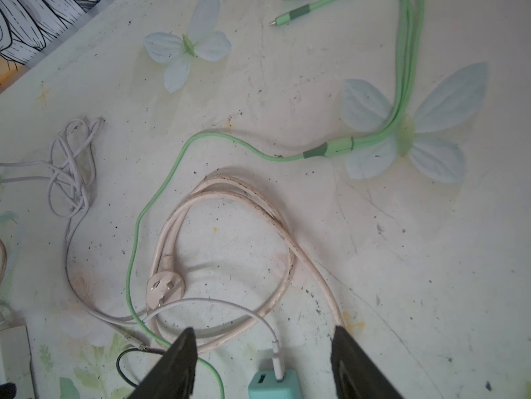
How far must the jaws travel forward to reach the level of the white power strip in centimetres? 13 centimetres
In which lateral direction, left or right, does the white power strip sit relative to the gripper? Left
